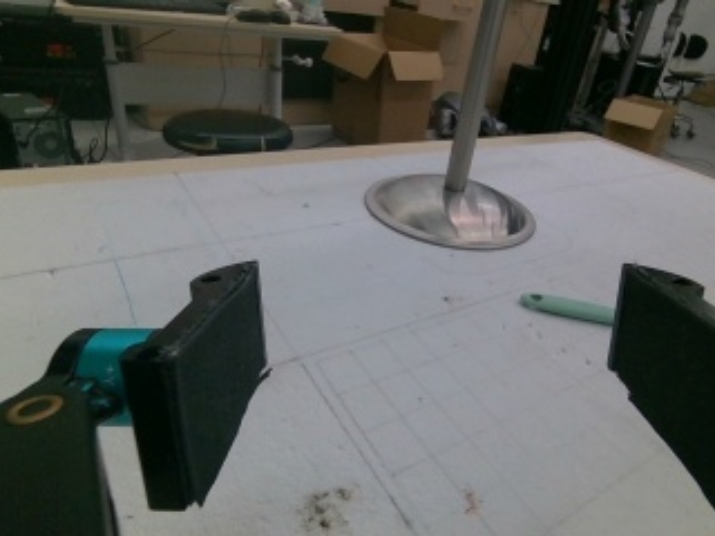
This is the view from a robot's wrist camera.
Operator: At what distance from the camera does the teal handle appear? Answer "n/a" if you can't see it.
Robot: around 29.3 centimetres
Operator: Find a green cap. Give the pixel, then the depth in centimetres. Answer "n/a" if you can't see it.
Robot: n/a
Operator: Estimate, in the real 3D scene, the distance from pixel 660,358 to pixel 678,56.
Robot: around 413.7 centimetres
